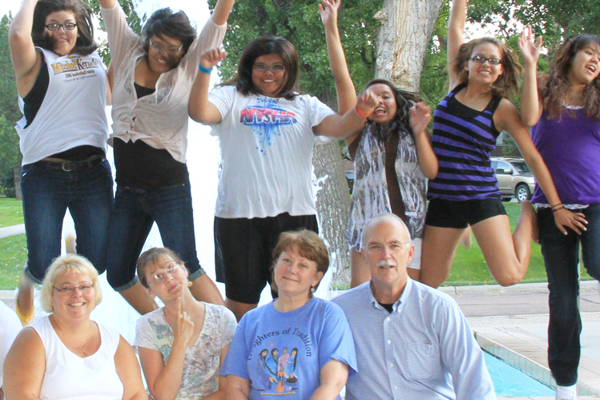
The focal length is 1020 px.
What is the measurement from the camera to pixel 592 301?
46.9 feet

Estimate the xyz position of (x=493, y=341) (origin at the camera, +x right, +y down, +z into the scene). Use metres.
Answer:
(1.47, 1.08, 8.15)

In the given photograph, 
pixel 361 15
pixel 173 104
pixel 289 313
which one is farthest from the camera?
pixel 361 15

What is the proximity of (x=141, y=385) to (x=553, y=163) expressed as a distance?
8.63ft

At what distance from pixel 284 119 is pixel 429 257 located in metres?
1.04

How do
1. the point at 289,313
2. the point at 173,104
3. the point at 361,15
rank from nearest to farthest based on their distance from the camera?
1. the point at 289,313
2. the point at 173,104
3. the point at 361,15

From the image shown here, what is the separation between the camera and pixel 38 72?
5.10 meters

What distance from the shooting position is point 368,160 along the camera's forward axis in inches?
214

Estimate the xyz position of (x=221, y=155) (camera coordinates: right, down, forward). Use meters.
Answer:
(-0.40, -0.23, 5.21)

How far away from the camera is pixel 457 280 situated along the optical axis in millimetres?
17272

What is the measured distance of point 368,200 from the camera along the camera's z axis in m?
5.39

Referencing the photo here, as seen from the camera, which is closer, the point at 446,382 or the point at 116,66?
the point at 446,382

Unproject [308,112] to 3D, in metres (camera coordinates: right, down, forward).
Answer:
(0.04, -0.45, 5.28)

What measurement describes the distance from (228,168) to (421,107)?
1040 mm

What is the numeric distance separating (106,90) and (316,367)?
6.46 feet

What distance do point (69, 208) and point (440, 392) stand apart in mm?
2140

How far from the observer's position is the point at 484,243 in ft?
17.7

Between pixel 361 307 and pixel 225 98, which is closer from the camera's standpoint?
pixel 361 307

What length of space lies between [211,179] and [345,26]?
822 cm

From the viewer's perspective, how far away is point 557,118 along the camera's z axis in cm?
559

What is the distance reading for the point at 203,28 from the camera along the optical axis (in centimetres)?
499

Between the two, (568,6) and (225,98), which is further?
(568,6)

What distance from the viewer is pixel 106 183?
516cm
